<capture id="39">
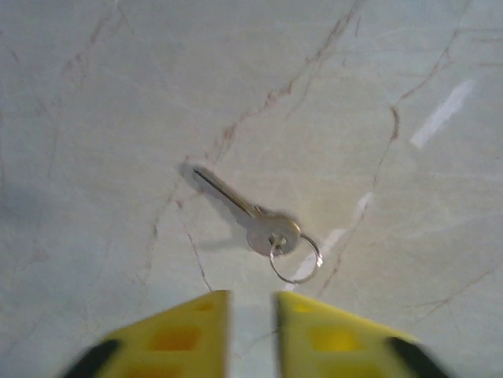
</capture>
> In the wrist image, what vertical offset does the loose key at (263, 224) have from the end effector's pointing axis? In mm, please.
Up: 14mm
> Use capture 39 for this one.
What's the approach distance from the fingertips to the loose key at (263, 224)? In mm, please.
24mm
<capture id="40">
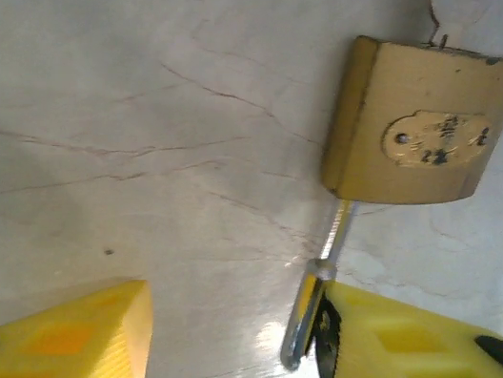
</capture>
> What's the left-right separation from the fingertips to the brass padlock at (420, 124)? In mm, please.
Right: 45mm
